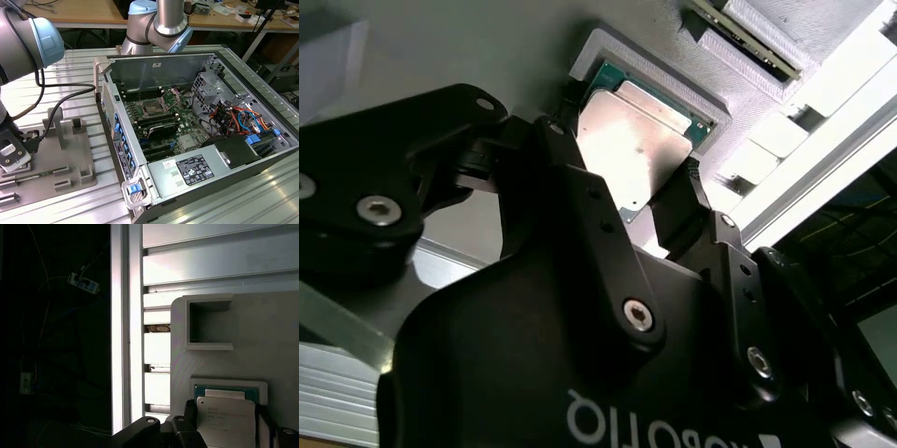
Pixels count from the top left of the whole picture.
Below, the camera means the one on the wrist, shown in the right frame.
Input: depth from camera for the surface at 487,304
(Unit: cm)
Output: 6.5 centimetres
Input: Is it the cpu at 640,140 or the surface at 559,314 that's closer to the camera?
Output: The surface at 559,314
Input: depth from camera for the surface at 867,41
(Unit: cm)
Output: 13.0 centimetres
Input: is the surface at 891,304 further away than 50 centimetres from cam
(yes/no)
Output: Yes
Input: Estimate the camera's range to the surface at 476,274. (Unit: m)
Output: 0.070 metres
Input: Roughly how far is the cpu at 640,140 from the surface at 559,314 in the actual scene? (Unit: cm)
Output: 9.0 centimetres
